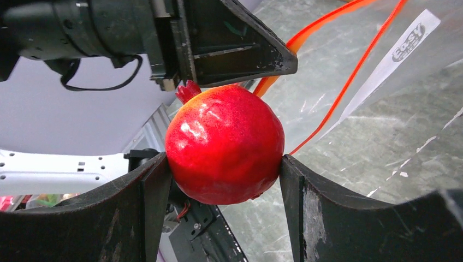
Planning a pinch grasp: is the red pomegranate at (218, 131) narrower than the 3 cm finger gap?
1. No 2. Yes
1
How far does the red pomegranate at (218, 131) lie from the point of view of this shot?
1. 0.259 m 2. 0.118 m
2
